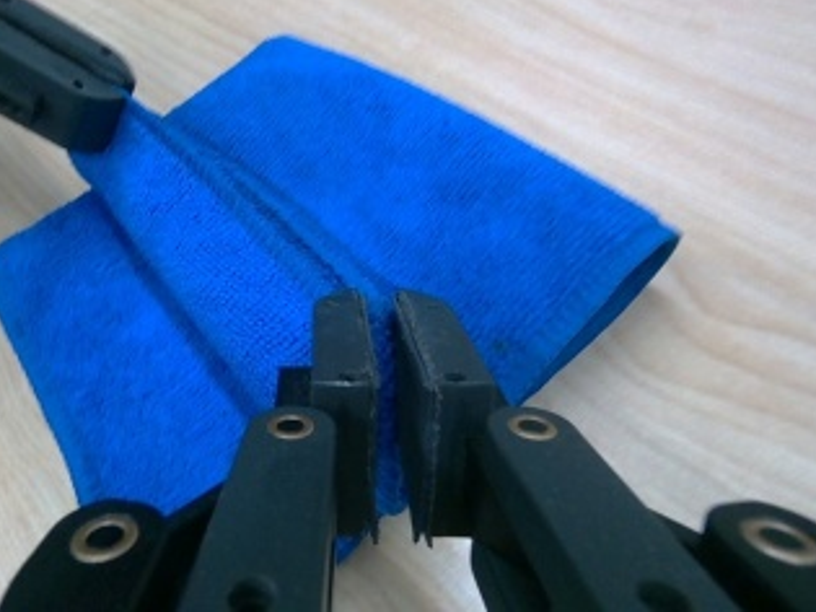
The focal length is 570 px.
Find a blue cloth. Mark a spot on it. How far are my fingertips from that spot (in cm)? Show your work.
Where the fingertips would meet: pixel (372, 333), depth ≈ 11.2 cm
Blue cloth: pixel (314, 182), depth ≈ 16.9 cm
Forward = object depth − fingertip depth = 16.9 − 11.2 = 5.7 cm
Right of the fingertips ≈ -1.3 cm
Down from the fingertips ≈ -4.2 cm
Straight-line distance = √(forward² + right² + down²) = √(5.7² + (-1.3)² + (-4.2)²) = 7.2 cm
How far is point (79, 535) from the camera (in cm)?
5.5
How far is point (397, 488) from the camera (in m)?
0.09
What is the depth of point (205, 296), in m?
0.12
